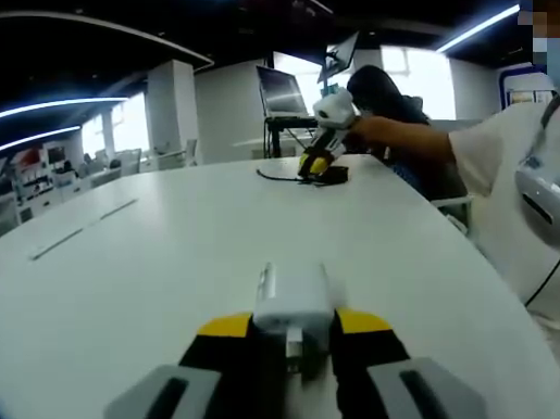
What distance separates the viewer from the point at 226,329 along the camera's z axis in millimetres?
91

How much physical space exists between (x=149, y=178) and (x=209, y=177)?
0.38 m

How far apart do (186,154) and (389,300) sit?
12.714 feet

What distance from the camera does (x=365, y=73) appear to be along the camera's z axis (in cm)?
77.7

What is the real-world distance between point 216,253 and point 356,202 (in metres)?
0.20

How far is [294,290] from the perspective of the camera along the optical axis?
0.345 feet

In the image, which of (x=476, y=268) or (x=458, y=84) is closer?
(x=476, y=268)

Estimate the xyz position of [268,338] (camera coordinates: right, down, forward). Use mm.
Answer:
(-6, 63, 99)

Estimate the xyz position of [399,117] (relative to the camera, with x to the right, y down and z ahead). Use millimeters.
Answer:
(434, -336, 707)

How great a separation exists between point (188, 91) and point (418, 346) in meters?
5.12

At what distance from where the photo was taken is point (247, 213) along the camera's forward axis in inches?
12.34

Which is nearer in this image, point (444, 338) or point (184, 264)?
point (444, 338)

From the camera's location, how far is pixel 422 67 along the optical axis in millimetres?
3528

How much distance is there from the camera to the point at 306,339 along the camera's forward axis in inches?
3.71

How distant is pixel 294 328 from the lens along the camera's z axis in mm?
93

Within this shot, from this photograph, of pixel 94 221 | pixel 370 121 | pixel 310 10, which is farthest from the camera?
pixel 310 10

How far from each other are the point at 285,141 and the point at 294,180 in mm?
1929

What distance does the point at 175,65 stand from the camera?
3529 millimetres

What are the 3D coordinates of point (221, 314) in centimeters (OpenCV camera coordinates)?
(-3.9, 6.9, 13.6)

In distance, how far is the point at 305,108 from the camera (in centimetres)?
102.9

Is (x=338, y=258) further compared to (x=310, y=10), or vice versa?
(x=310, y=10)

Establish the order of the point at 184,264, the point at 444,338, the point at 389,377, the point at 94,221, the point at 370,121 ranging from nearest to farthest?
1. the point at 389,377
2. the point at 444,338
3. the point at 184,264
4. the point at 94,221
5. the point at 370,121

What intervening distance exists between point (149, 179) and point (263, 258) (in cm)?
79.3
